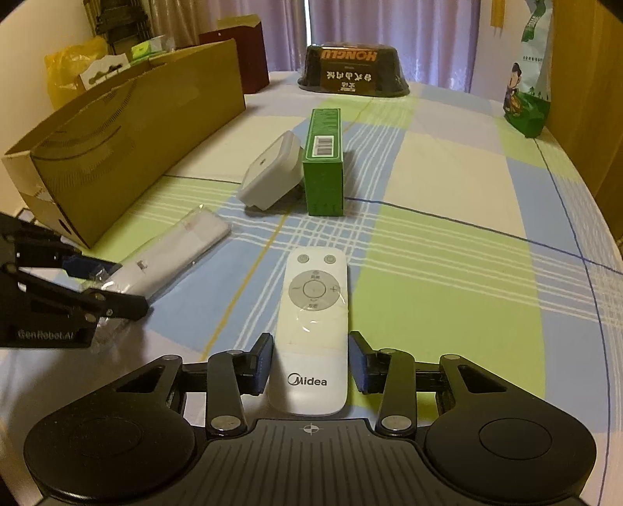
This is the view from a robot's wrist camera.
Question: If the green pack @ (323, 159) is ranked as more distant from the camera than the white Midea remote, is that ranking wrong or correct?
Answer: correct

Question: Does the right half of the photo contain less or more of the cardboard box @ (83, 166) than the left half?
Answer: less

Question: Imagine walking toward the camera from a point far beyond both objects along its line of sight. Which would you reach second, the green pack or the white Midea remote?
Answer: the white Midea remote

